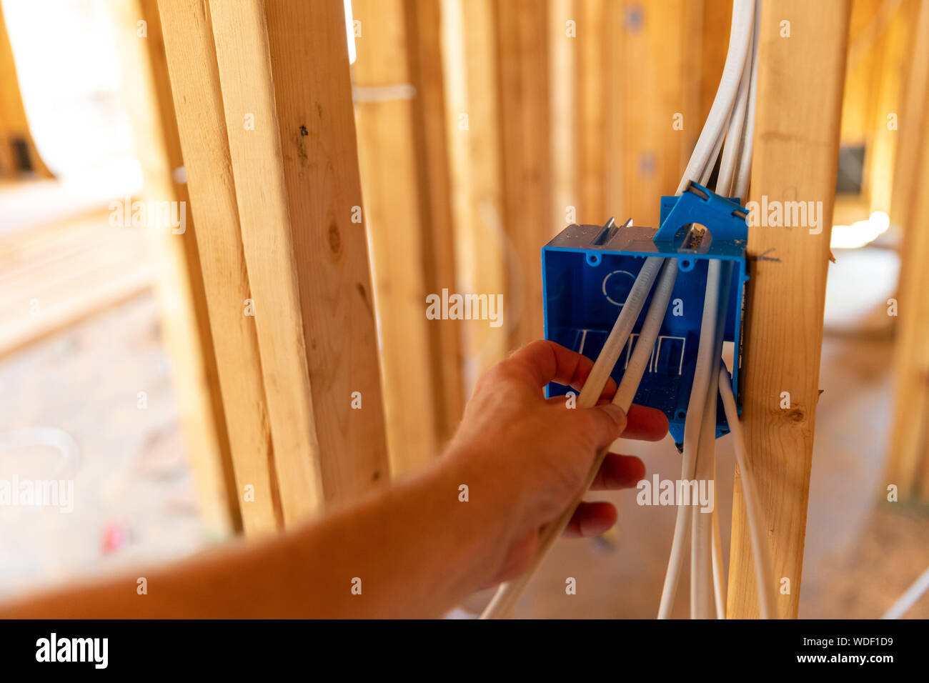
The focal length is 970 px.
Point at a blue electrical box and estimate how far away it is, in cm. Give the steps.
Pixel: (612, 274)
Edge pixels: (547, 389), (746, 215)
Apparent span = sqrt((746 - 547)**2 + (389 - 215)**2) = 264 px
Physical span ~ 13.3 cm
Distance = focal length * physical span / apparent span = 970 * 13.3 / 264 = 48.9 cm
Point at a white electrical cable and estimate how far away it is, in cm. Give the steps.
Pixel: (707, 473)
Edge pixels: (699, 618), (721, 264)
Apparent span = sqrt((721 - 699)**2 + (618 - 264)**2) = 355 px
Physical span ~ 16.4 cm
Distance = focal length * physical span / apparent span = 970 * 16.4 / 355 = 44.8 cm
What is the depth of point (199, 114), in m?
0.584
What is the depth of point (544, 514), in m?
0.441
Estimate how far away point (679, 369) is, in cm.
49.5
